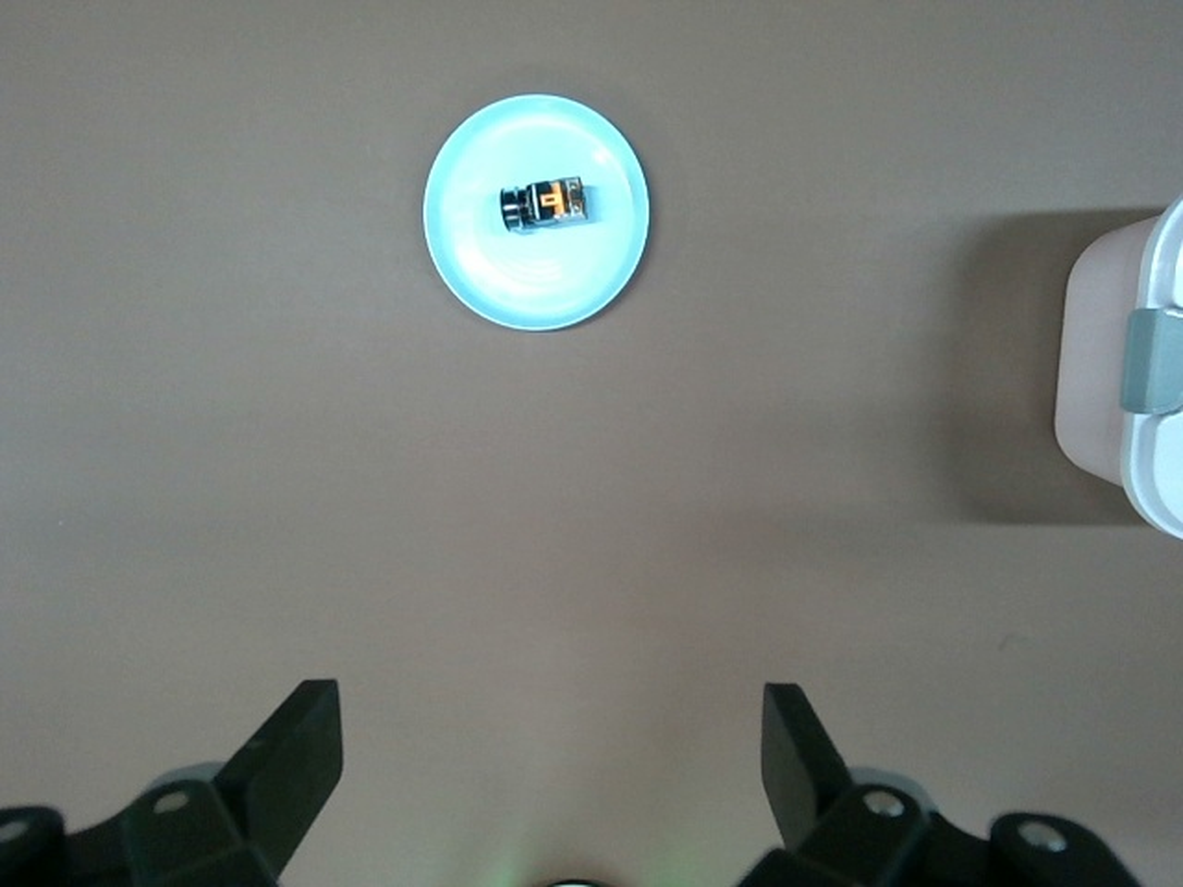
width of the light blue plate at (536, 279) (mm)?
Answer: Around 187 mm.
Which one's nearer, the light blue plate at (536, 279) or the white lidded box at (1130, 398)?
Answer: The white lidded box.
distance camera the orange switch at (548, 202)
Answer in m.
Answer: Around 0.563 m.
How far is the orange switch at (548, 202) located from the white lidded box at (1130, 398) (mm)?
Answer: Around 424 mm.
